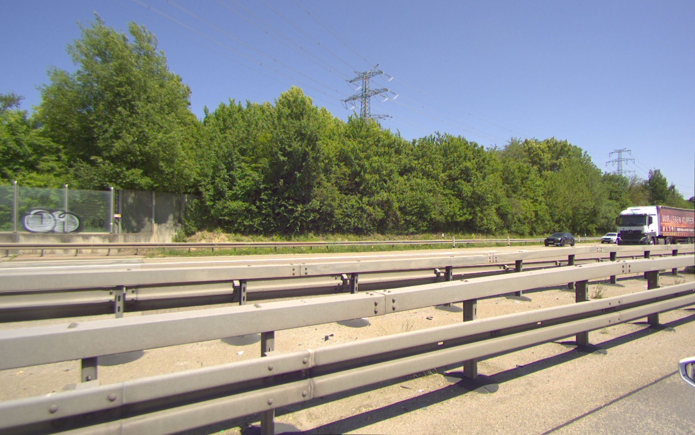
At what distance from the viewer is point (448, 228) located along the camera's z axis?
4118cm

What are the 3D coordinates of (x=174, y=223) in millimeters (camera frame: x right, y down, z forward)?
(-12123, 236, 24547)

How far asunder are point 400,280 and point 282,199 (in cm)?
2175

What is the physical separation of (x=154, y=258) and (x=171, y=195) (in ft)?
28.6

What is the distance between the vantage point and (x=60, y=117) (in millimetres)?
24226

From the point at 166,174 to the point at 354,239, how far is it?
13442 mm

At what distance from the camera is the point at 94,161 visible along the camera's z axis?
23128 millimetres

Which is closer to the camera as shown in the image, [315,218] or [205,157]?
[205,157]

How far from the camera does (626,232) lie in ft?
118

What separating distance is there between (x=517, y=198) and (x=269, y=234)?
38289mm

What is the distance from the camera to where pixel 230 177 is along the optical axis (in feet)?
88.3

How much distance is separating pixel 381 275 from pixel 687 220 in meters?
50.0

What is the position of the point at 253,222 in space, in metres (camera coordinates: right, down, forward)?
(-7.32, 0.16, 26.93)

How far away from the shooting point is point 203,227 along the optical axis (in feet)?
85.5

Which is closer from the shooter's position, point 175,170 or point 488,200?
point 175,170

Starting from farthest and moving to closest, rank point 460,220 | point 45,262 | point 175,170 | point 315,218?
point 460,220
point 315,218
point 175,170
point 45,262

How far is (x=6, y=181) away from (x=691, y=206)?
61.6 meters

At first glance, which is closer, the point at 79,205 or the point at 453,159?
the point at 79,205

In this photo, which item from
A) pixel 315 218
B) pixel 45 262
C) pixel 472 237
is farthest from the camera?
pixel 472 237

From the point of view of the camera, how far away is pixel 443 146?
4334cm

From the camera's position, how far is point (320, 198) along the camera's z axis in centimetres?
2966

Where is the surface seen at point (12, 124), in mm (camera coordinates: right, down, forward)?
(-19449, -5272, 20541)

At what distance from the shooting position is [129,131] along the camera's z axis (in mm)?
21139
